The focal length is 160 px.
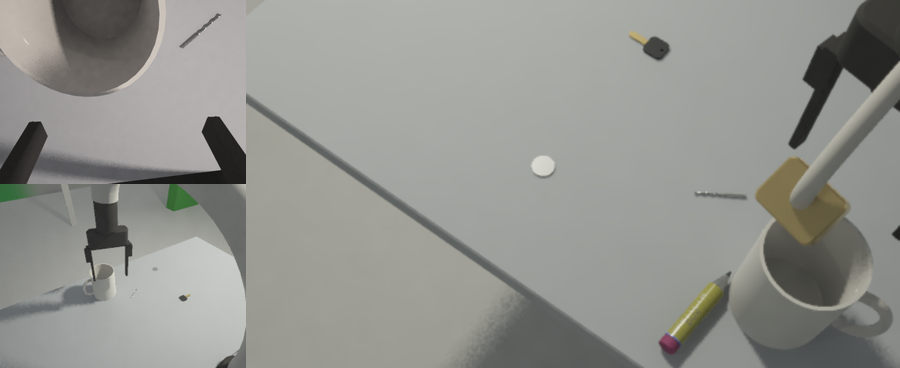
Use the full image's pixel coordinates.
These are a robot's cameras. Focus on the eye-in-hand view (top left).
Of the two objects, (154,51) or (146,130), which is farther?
(146,130)

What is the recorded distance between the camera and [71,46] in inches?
5.84

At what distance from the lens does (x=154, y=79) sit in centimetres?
23.0

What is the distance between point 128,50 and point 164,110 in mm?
161

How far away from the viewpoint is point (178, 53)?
206 millimetres

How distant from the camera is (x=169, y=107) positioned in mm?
261

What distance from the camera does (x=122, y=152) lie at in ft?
1.114

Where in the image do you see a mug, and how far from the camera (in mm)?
[82, 41], 167 mm

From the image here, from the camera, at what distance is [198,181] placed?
52.2 cm

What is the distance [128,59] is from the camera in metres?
0.121

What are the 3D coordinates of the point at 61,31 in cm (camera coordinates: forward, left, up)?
(14.9, 5.7, 5.6)

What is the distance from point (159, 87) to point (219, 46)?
90 millimetres

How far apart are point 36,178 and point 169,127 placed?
36.7cm

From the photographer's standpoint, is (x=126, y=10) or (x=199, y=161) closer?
(x=126, y=10)

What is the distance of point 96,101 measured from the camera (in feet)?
0.842

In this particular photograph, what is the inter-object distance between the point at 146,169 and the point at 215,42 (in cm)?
31.1

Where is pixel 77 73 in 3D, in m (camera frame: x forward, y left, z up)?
(0.123, 0.035, 0.014)

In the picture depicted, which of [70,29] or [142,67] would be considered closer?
[142,67]
